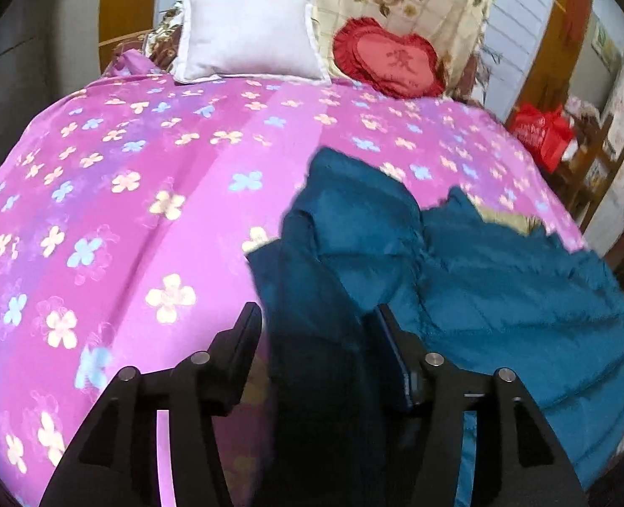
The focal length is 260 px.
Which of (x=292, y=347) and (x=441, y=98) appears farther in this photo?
(x=441, y=98)

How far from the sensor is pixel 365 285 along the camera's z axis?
14.3 cm

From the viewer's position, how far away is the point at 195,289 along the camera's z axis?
0.176m

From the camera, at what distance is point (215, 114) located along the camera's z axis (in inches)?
13.93

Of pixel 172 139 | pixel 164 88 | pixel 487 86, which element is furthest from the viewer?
pixel 487 86

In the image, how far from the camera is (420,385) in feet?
0.216

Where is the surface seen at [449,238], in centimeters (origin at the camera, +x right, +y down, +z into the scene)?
(11.8, -1.3, 20.0)

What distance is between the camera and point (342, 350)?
11.0 centimetres

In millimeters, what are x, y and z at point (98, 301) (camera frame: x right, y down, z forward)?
(-165, 38, 148)

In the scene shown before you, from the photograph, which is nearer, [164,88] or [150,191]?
[150,191]

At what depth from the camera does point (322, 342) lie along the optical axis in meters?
0.112

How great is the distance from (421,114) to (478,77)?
2.019 feet

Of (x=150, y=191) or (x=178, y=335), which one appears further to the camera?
(x=150, y=191)

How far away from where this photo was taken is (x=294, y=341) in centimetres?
11.3

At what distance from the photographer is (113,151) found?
0.262 metres

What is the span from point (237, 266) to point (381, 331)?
13.2 cm

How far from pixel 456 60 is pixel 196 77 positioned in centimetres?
90.3

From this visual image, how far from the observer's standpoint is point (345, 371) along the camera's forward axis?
0.337ft

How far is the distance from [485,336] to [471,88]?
42.70 inches

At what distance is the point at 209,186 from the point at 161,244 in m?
0.084

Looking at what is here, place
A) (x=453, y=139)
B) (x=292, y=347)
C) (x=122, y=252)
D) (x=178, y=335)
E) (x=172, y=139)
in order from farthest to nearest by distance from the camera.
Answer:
1. (x=453, y=139)
2. (x=172, y=139)
3. (x=122, y=252)
4. (x=178, y=335)
5. (x=292, y=347)

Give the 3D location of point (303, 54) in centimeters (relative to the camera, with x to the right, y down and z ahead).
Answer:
(-2.4, -54.3, 55.5)

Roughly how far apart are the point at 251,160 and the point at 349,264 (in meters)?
0.202
